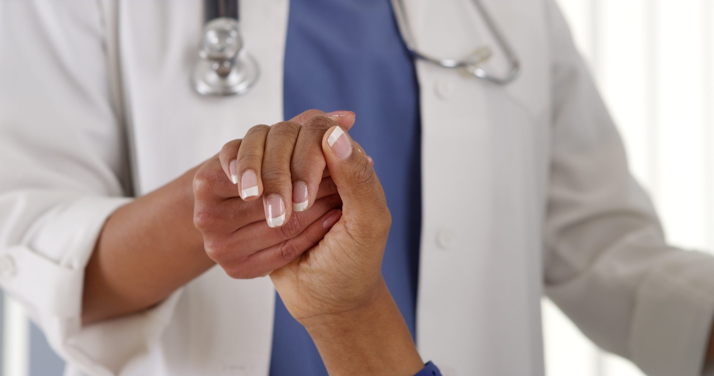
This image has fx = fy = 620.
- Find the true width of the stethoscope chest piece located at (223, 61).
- 5.1 centimeters
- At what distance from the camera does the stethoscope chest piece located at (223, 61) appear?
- 52.8 centimeters
